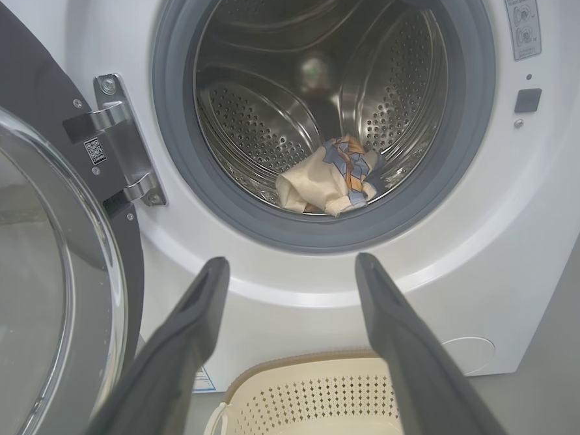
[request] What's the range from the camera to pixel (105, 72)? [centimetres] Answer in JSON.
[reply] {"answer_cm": 27.4}
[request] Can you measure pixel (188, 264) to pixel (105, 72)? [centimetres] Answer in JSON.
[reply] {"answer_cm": 21.6}
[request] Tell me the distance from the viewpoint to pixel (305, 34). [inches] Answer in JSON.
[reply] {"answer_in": 19.3}
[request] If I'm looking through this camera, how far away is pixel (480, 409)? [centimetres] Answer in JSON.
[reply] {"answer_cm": 5.0}
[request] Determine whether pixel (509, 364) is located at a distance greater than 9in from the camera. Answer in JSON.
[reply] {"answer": true}
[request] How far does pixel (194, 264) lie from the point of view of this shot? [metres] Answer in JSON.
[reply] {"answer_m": 0.384}
